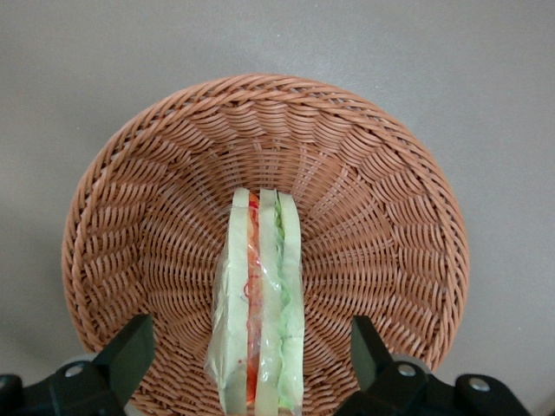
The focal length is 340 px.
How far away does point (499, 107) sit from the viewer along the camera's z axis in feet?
0.847

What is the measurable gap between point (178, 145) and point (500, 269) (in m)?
0.285

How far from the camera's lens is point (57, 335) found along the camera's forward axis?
31.5 centimetres

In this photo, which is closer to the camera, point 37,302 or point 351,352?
point 351,352

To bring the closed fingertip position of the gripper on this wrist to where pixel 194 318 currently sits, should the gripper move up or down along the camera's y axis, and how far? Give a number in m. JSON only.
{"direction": "down", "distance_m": 0.038}

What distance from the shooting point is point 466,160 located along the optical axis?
0.268m

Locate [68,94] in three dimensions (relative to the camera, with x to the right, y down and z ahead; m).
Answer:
(-0.167, -0.094, 0.265)

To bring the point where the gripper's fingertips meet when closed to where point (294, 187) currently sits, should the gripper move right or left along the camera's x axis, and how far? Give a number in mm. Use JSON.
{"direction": "right", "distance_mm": 24}

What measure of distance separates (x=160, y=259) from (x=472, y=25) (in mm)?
301

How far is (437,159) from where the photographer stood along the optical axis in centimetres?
26.8

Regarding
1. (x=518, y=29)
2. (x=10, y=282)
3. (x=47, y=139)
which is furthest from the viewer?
(x=10, y=282)

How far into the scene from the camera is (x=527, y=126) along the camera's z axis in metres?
0.261

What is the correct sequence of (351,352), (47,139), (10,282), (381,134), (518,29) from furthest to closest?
(10,282), (47,139), (518,29), (381,134), (351,352)

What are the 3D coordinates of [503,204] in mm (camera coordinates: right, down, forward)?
(184, -6, 275)

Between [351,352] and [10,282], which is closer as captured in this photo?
[351,352]

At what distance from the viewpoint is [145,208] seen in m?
0.272

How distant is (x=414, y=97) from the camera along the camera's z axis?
258 millimetres

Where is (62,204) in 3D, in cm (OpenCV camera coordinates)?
(-18.6, -0.7, 28.6)

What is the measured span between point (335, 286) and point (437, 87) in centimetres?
17.7

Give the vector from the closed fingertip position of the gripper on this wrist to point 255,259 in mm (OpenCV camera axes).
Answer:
(-4, -22, 54)

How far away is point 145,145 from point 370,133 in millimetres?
150

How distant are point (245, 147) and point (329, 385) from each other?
8.42 inches

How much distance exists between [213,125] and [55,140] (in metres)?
0.143

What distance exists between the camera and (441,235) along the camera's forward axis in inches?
9.19

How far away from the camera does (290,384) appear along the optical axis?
181mm

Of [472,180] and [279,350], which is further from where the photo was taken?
[472,180]

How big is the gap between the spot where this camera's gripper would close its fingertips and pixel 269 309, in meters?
0.038
